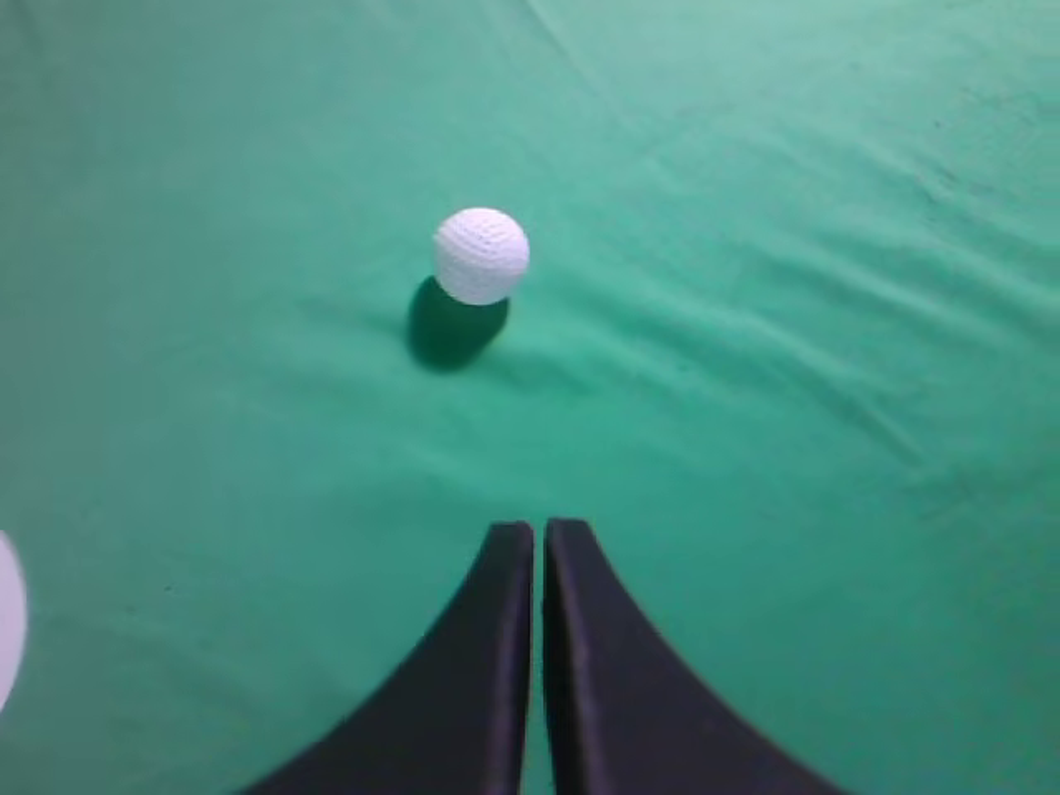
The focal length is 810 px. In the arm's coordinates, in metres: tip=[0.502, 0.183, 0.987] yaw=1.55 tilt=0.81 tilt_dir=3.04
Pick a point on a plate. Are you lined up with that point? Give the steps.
Plate: at (7, 623)
Going straight down, the gripper lands at: (495, 681)
Gap right in the image ≈ -0.162 m
Gap up in the image ≈ 0.016 m
Image right, in the arm's axes = (cos(yaw), sin(yaw)) = (cos(1.55), sin(1.55)) = (0.021, 1.000)
Image up, in the arm's axes = (-sin(yaw), cos(yaw)) = (-1.000, 0.021)
Move = gap right × image right + gap up × image up = -0.162 × (0.021, 1.000) + 0.016 × (-1.000, 0.021) = (-0.019, -0.162) m
Goal = tip + move = (0.502, 0.183) + (-0.019, -0.162) = (0.483, 0.021) m
Distance to move = √((-0.019)² + (-0.162)²) = 0.163 m
Lined up (within 0.02 m)? 0.163 ≥ 0.02, so no
